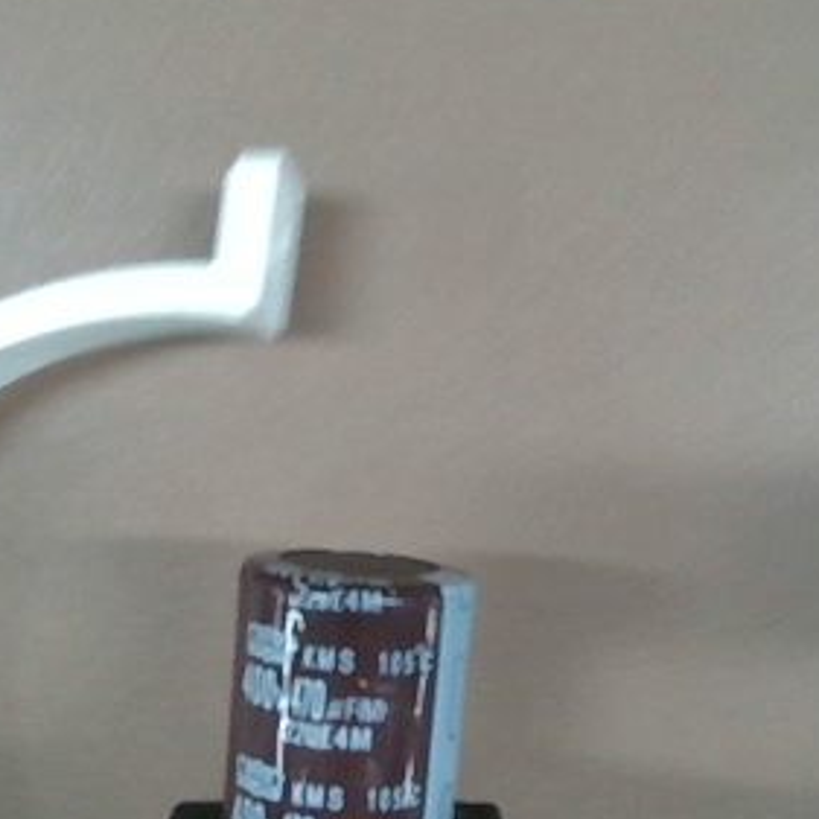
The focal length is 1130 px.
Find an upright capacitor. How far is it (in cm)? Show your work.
Pixel: (345, 750)
Opposite edges: (229, 746), (458, 765)
Apparent span = sqrt((458 - 229)**2 + (765 - 746)**2) = 230 px
True span ~ 2.8 cm
Depth = focal length * true span / apparent span = 1130 * 2.8 / 230 = 13.8 cm
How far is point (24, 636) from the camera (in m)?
0.204
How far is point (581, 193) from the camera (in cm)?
19.5
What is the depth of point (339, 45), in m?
0.195
